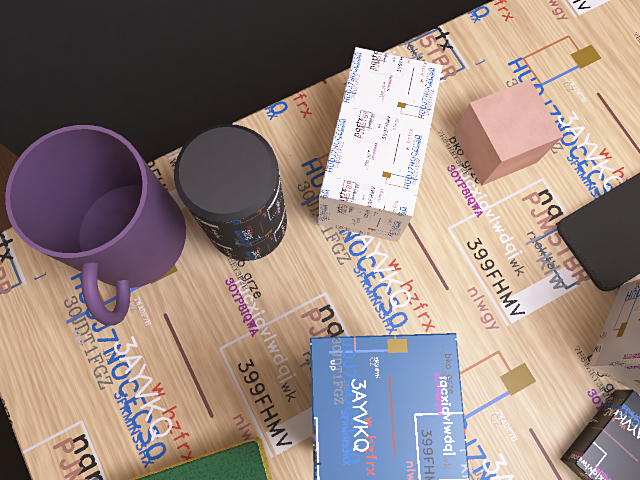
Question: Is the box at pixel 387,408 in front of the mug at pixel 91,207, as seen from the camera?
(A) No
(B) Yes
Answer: B

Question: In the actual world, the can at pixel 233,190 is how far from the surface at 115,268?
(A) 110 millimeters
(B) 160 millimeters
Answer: A

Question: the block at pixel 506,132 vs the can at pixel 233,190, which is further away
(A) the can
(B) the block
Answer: B

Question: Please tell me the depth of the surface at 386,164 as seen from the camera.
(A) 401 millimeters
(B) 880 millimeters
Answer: A

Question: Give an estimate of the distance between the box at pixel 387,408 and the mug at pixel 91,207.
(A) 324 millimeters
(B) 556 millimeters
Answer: A

